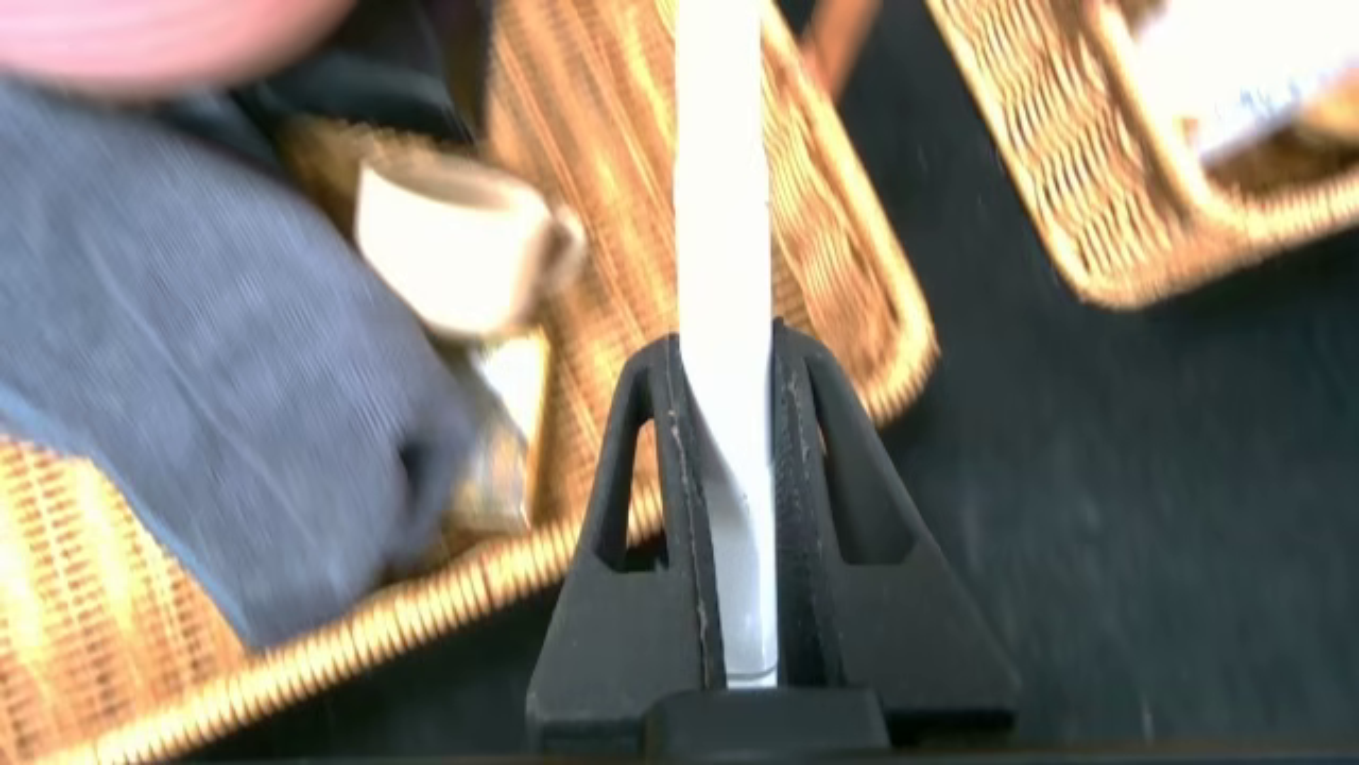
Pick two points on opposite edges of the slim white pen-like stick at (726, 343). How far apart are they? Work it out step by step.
Physical span: about 1.5 cm
Opposite edges: (680, 345), (771, 342)
Span in the image = sqrt((771 - 680)^2 + (345 - 342)^2) = 91 px
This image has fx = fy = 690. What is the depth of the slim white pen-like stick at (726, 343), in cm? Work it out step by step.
Distance = focal length * physical span / span in the image = 690 * 1.5 / 91 = 11.4 cm
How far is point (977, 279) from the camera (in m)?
0.269
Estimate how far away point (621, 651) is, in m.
0.072
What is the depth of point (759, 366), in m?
0.109
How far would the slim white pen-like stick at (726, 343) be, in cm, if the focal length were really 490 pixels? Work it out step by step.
Distance = focal length * physical span / span in the image = 490 * 1.5 / 91 = 8.1 cm
